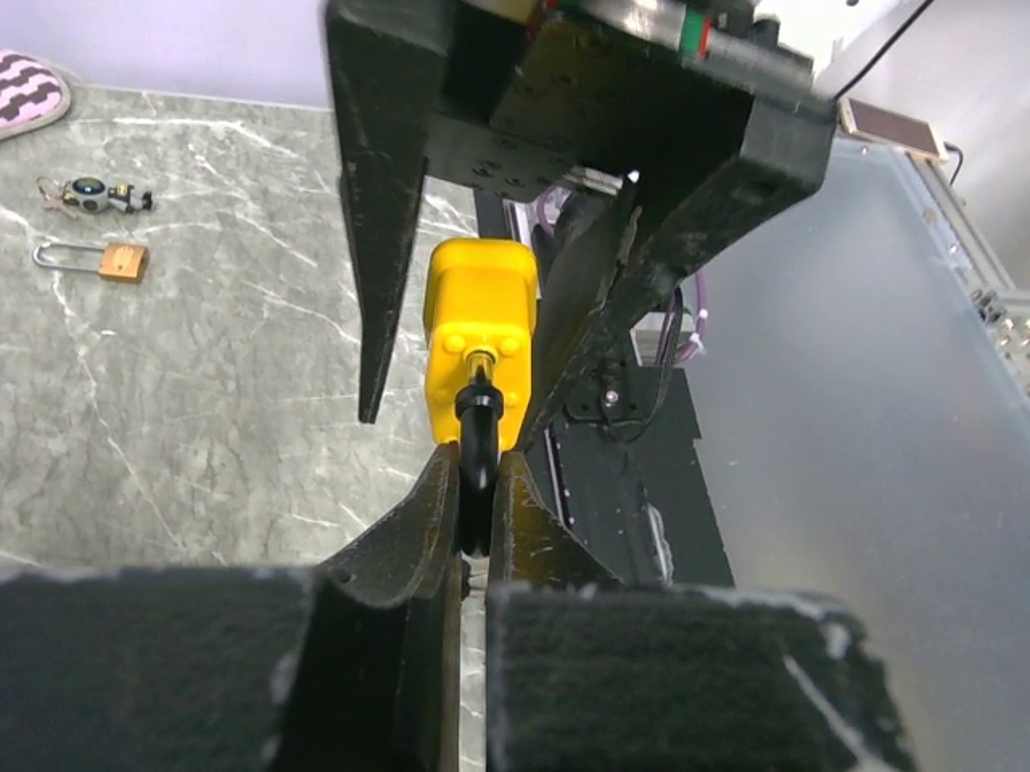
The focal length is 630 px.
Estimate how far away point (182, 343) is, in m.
0.450
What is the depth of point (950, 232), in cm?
73.2
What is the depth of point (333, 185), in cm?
55.5
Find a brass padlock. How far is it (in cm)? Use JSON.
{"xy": [123, 261], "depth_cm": 45.9}
